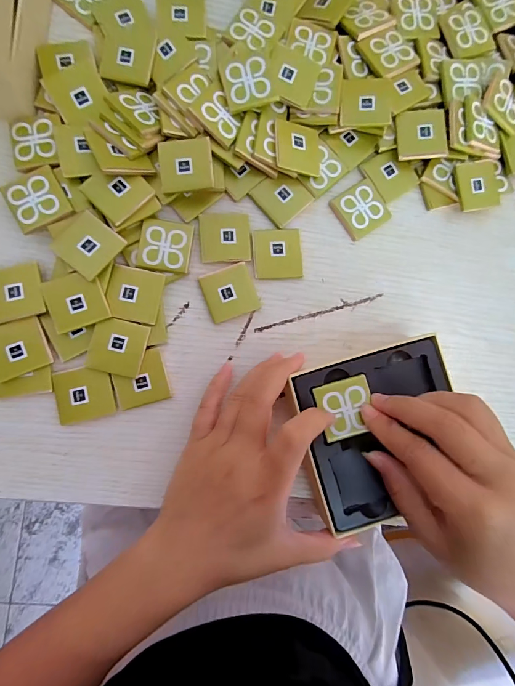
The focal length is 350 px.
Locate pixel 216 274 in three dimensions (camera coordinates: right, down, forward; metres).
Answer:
(-0.029, -0.049, 0.250)

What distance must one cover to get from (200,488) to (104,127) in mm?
241

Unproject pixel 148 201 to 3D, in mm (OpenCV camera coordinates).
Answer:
(-75, -97, 240)

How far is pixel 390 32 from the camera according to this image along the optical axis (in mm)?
264

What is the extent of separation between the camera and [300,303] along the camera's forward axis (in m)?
0.260

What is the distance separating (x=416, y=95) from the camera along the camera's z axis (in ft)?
0.863

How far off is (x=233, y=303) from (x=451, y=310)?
0.171 meters

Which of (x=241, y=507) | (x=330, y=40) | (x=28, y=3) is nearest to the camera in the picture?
(x=241, y=507)

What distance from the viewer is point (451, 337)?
0.270 meters

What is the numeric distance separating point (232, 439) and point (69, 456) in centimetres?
11.8

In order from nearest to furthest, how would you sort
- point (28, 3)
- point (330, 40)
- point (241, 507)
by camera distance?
1. point (241, 507)
2. point (28, 3)
3. point (330, 40)

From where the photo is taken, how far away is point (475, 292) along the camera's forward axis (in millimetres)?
276

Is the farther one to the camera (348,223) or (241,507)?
(348,223)

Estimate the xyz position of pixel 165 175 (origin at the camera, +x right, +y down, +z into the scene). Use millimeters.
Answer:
(-63, -114, 238)

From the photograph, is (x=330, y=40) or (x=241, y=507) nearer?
(x=241, y=507)

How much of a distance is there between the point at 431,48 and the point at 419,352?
0.782 feet

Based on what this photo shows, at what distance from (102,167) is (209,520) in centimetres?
22.8

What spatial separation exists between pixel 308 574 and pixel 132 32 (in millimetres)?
485

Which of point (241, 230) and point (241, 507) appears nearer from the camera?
point (241, 507)

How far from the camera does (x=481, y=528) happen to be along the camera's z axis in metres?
0.164

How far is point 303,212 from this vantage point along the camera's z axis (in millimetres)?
264

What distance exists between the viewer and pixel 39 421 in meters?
0.233

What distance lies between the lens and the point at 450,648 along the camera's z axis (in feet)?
1.561
